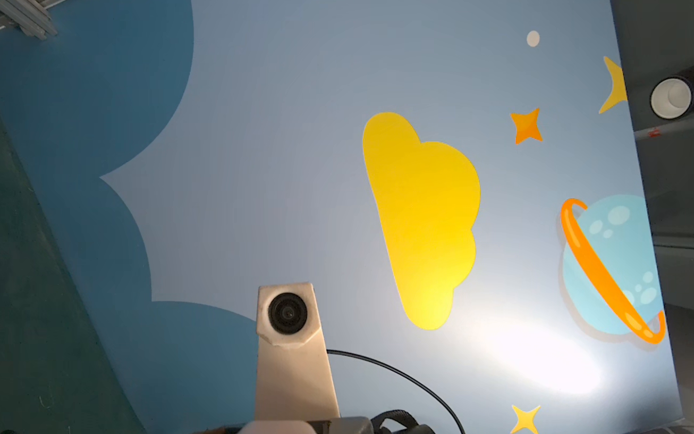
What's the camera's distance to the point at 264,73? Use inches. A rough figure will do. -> 21in
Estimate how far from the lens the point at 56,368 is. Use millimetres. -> 367mm
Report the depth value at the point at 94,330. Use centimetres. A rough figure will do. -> 47cm
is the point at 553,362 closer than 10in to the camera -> no
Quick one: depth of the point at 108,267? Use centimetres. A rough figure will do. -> 49cm
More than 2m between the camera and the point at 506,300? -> no
